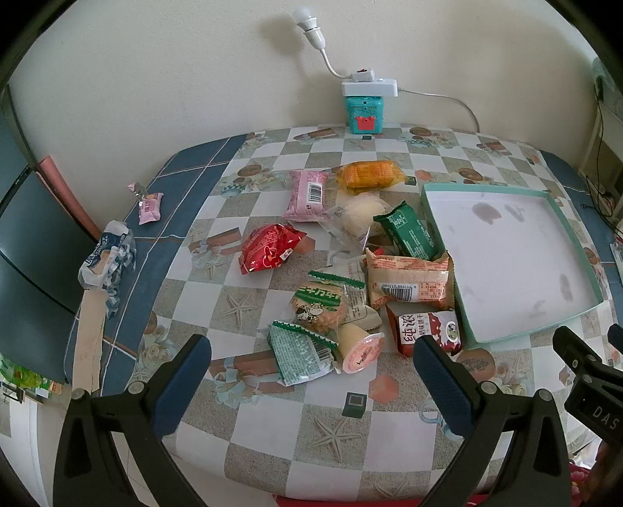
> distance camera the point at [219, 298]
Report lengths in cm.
From where the picture was taken, the point at [219, 298] is about 28.9 cm away.
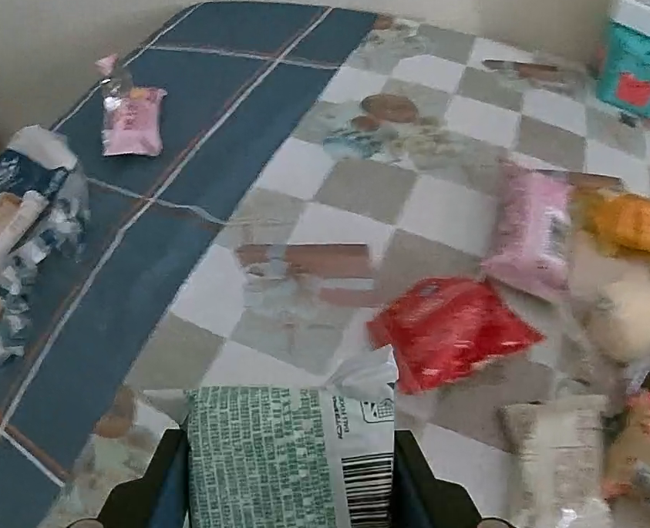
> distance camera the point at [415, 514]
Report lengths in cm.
From where the picture was taken, the point at [415, 514] is about 8.6 cm away.
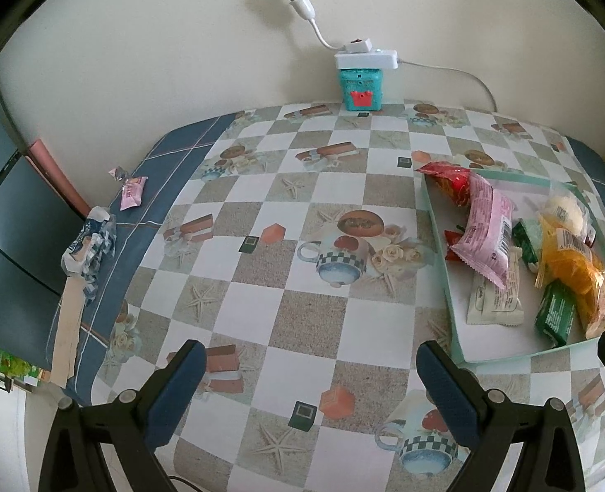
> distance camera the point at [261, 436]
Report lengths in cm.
From where the picture was taken, the point at [261, 436] is about 17.3 cm away.
